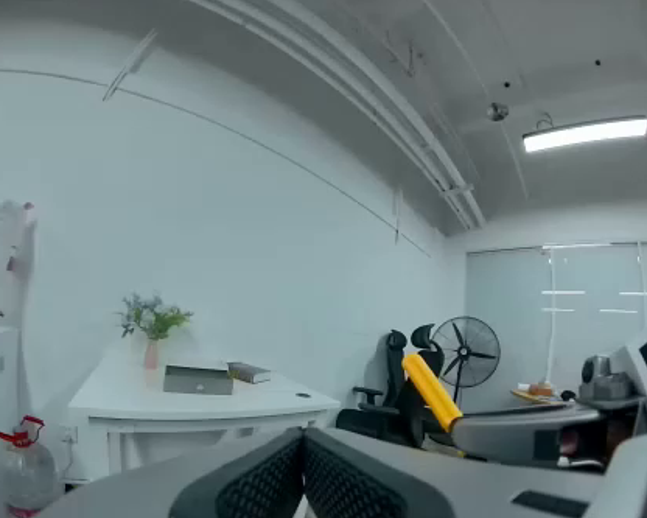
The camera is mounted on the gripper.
yellow handle (x, y) = (433, 389)
measured depth of the point at (213, 304) (m) = 1.17
